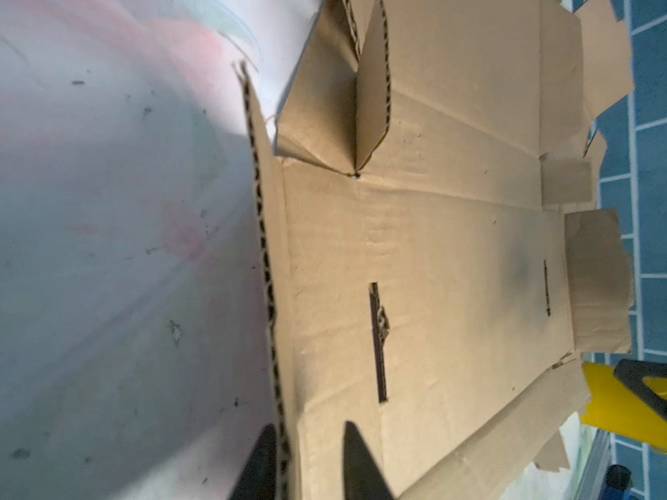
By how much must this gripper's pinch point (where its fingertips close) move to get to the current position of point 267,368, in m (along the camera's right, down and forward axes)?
(-0.019, -0.011, 0.026)

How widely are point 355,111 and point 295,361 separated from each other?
0.117m

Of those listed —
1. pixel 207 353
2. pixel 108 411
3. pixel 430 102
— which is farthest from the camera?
pixel 430 102

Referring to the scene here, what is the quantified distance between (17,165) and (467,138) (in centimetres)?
24.3

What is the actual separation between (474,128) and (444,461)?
0.217m

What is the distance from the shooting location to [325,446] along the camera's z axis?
113mm

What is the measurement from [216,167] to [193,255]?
0.033m

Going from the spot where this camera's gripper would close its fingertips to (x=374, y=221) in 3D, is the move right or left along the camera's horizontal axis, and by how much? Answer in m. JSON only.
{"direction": "right", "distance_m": 0.030}

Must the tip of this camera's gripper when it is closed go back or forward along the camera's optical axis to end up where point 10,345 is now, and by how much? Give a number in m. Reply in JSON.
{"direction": "back", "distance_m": 0.023}

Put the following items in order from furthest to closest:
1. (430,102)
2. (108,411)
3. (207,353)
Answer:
(430,102), (207,353), (108,411)

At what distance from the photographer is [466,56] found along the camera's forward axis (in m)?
0.227

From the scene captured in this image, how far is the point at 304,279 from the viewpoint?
0.386 feet

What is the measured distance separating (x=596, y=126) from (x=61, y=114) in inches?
27.35

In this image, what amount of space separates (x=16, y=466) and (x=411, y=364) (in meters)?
0.162

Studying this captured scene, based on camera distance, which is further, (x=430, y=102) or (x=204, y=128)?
(x=430, y=102)

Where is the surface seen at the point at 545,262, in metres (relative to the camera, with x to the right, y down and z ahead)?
(0.222, 0.014, 0.319)

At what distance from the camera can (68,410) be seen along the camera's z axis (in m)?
0.073

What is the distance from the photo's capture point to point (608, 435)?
0.567 m

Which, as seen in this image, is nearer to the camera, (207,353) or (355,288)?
(207,353)

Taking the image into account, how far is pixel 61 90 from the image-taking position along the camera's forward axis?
0.080 m

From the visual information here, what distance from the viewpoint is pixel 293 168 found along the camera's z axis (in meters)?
0.122

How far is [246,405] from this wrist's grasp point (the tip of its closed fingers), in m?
0.032

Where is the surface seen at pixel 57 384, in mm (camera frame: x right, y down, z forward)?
(-81, 36, 72)

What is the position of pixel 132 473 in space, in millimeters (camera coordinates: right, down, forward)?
(-66, 69, 81)

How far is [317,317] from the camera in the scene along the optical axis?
0.390 ft

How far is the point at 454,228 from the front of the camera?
0.201 meters
